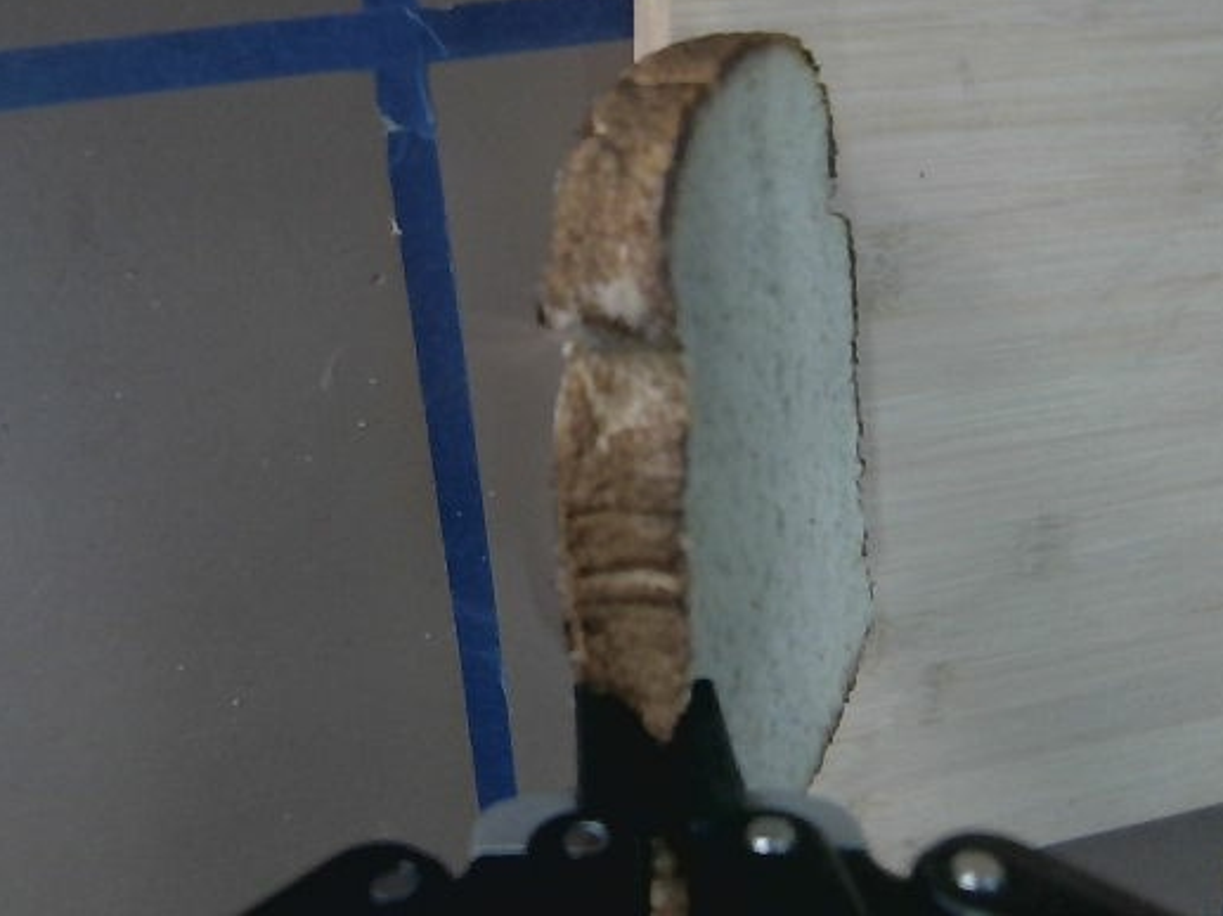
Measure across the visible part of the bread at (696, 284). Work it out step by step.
Actual size ≈ 8.9 cm
Endpoints: (682, 44), (721, 699)
Apparent size = √((721 − 682)² + (699 − 44)²) = 656 px
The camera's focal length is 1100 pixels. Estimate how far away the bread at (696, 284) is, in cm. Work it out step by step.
Depth = focal length × actual size ÷ apparent size = 1100 × 8.9 ÷ 656 = 14.9 cm
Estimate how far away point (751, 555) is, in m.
0.15
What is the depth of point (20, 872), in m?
0.25
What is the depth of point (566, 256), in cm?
13.5
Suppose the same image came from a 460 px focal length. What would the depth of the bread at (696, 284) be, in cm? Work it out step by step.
Depth = focal length × actual size ÷ apparent size = 460 × 8.9 ÷ 656 = 6.2 cm
